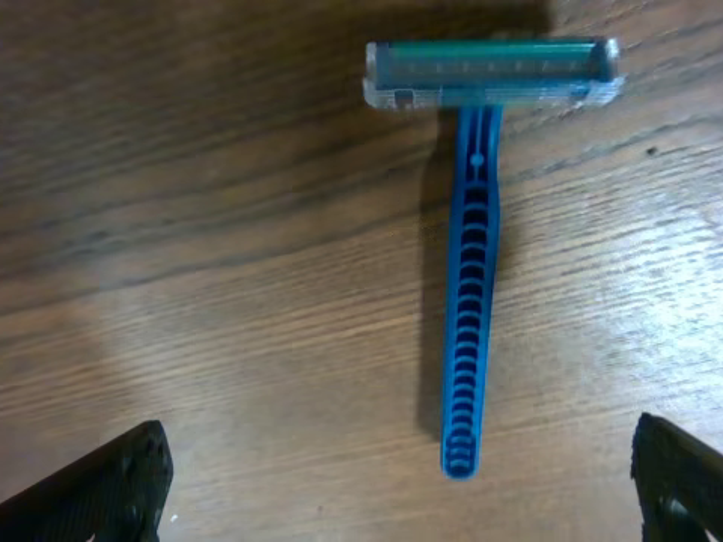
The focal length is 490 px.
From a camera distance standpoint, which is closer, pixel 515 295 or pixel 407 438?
pixel 515 295

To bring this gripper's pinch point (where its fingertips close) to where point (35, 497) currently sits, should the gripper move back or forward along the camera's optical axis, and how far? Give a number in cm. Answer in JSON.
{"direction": "back", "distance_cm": 2.7}

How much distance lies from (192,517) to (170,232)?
110 mm

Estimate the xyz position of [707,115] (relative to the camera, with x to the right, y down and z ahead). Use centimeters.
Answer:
(7.4, -3.3, 10.0)

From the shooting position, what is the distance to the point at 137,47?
10.5 cm

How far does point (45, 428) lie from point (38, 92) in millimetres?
107

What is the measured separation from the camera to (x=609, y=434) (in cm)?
14.2

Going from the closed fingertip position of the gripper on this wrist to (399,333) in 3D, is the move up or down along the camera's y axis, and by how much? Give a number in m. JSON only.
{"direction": "up", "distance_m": 0.018}

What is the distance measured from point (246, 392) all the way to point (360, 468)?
0.045m

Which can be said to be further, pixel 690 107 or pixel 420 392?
pixel 420 392

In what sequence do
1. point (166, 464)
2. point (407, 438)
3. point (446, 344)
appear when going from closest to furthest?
point (166, 464), point (446, 344), point (407, 438)

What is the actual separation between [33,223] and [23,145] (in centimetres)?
2.0

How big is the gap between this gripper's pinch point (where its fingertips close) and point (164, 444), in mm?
43

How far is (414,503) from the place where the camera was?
163 millimetres

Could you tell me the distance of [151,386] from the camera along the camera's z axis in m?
0.149

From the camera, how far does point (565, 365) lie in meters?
0.132

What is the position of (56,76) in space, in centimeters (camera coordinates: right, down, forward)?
(-6.7, -4.3, 11.0)

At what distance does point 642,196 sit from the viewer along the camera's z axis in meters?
0.109

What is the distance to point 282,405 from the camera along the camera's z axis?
0.148m

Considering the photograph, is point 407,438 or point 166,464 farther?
point 407,438

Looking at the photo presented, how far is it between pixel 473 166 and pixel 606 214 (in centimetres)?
3.5

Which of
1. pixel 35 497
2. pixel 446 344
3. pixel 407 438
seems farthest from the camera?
pixel 407 438

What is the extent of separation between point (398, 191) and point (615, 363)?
0.077 meters

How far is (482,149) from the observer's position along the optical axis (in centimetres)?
10.2

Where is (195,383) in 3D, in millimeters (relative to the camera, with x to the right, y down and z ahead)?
(-49, 33, 147)

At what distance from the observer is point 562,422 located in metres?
0.141

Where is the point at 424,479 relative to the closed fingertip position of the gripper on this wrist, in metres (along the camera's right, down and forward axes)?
(0.016, 0.033, 0.062)
